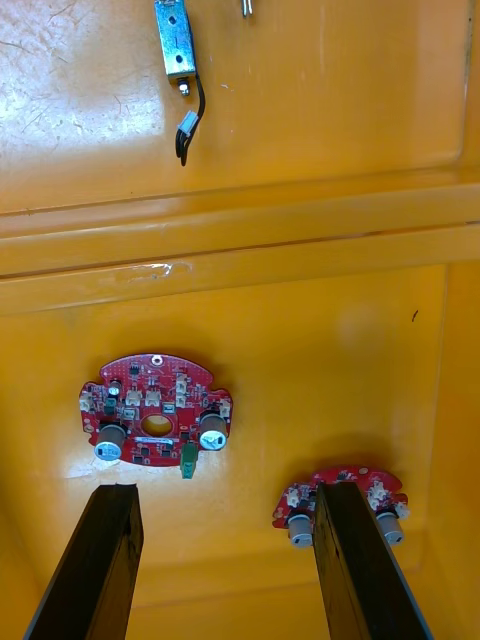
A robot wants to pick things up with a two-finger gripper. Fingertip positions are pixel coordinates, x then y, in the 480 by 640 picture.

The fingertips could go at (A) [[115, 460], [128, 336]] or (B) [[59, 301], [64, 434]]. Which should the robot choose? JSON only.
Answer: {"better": "A", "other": "misses"}

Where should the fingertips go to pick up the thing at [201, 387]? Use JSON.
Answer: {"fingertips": [[204, 476], [236, 377]]}

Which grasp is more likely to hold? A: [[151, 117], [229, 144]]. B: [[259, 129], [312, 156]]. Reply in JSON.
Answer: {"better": "A", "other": "misses"}

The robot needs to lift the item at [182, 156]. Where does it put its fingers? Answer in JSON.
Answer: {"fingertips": [[158, 131], [216, 153]]}

